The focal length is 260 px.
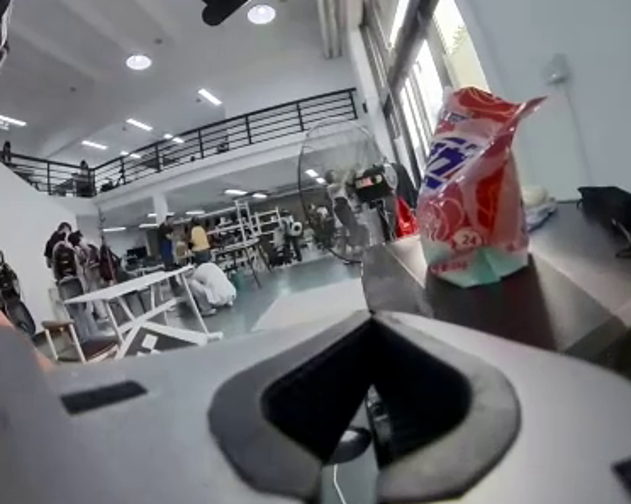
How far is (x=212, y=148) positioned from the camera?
5.71m

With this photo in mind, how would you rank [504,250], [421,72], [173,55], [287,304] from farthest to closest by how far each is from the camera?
[173,55] → [287,304] → [421,72] → [504,250]

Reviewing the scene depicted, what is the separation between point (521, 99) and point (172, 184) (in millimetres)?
6526

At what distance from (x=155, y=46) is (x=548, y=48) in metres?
6.91

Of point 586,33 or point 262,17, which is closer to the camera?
point 586,33

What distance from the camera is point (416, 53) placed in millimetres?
2148

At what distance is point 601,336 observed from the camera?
90 mm

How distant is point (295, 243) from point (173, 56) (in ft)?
16.22

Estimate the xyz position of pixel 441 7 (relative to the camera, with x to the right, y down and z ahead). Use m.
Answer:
(0.975, -2.033, 1.343)

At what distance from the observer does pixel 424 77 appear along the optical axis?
2.21m

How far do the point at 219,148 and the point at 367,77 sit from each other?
3.69m

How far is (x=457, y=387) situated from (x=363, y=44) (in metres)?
5.71

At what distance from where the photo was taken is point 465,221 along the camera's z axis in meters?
0.22

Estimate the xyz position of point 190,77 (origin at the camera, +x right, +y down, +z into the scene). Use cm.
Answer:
(-301.8, -367.1, 483.7)

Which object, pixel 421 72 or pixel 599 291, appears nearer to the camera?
pixel 599 291

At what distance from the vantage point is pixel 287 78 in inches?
196.71

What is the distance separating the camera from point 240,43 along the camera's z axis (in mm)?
4502

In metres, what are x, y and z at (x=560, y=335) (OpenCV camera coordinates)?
(0.139, 0.060, 0.112)

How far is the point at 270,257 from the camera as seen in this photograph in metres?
5.56

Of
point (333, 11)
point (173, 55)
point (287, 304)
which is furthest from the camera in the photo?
point (173, 55)

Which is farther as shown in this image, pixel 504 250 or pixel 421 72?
pixel 421 72

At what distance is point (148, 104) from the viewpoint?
16.608ft

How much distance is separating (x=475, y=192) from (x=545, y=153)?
2.915 ft
